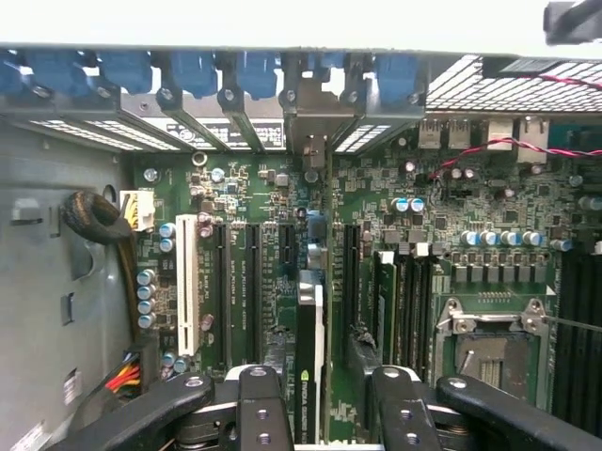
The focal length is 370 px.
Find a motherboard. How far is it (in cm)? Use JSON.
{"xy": [323, 267], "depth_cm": 17.1}
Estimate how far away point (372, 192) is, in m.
0.23
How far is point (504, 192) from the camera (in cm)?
22.5
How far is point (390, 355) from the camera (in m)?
0.22
